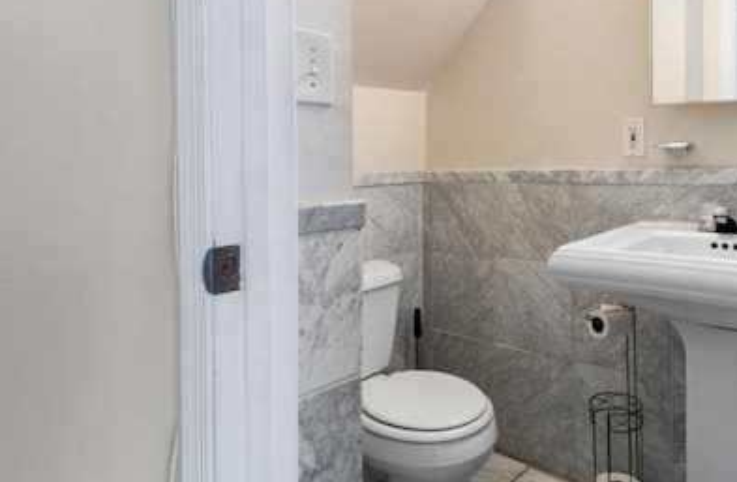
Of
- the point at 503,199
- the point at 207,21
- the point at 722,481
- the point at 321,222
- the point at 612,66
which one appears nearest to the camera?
the point at 207,21

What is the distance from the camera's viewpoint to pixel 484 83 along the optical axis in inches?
82.0

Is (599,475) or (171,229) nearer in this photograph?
(171,229)

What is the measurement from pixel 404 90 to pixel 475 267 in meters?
0.77

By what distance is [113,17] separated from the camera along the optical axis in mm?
670

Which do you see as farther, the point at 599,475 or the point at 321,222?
the point at 599,475

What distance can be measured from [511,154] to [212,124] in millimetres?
1537

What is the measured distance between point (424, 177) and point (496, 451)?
111cm

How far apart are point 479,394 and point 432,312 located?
67cm

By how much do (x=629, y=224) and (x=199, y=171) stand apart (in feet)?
4.67

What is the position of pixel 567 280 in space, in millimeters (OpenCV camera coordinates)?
(475, 93, 1288)

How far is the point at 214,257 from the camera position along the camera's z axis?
27.1 inches

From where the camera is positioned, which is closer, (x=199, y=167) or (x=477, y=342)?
(x=199, y=167)

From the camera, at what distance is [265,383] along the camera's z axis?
735mm

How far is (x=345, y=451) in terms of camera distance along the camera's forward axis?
101cm

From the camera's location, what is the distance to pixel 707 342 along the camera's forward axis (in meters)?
1.32

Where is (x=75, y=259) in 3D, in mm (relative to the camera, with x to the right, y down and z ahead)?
(-317, 17, 676)

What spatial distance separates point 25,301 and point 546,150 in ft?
5.43

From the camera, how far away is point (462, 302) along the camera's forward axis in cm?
222

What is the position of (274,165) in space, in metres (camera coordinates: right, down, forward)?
(-0.11, -0.09, 0.71)

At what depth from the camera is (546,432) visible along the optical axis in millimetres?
2013

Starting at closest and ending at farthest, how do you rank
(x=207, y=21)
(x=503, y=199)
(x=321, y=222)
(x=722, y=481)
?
1. (x=207, y=21)
2. (x=321, y=222)
3. (x=722, y=481)
4. (x=503, y=199)

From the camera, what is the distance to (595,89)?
1.76m
